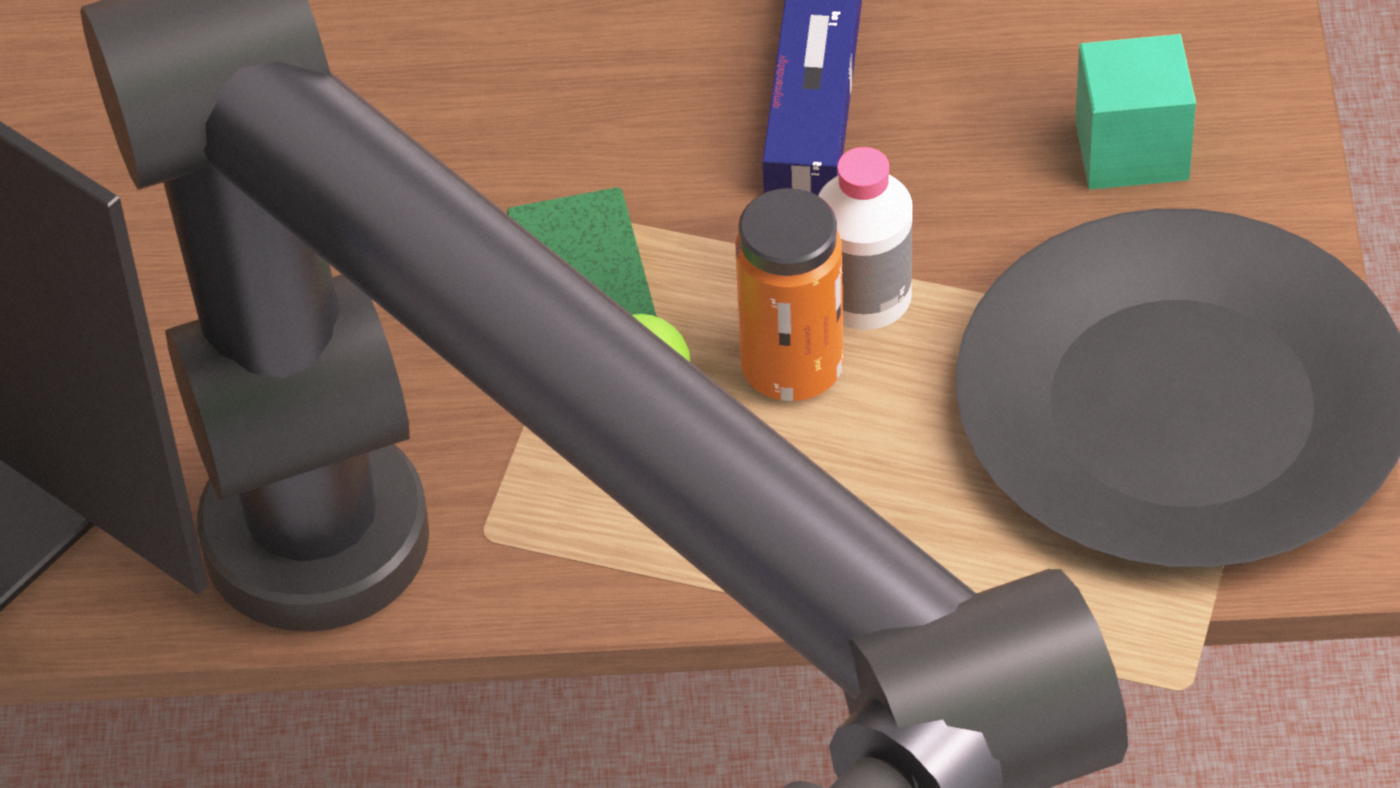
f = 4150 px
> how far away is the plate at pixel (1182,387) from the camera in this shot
2.47 m
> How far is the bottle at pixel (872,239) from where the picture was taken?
2.45 m
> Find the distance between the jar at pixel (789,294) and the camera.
2.40 m
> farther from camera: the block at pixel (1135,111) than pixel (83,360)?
yes
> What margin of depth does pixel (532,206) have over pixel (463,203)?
0.44 m
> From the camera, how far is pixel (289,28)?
2.15 m
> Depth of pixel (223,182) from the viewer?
2.19 m
